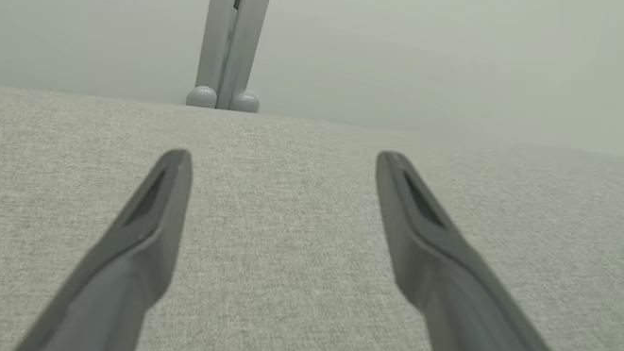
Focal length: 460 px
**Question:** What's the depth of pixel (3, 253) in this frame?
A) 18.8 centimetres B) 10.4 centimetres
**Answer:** A

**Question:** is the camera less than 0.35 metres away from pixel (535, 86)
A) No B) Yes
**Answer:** A

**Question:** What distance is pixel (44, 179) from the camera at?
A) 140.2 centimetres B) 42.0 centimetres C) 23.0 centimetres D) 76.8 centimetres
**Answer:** C

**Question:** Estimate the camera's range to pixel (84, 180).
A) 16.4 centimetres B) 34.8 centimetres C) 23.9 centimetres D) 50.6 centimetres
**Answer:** C

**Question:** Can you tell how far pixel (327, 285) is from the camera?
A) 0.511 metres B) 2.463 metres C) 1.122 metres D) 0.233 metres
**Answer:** D

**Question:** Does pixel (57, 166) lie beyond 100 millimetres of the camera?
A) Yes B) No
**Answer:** A

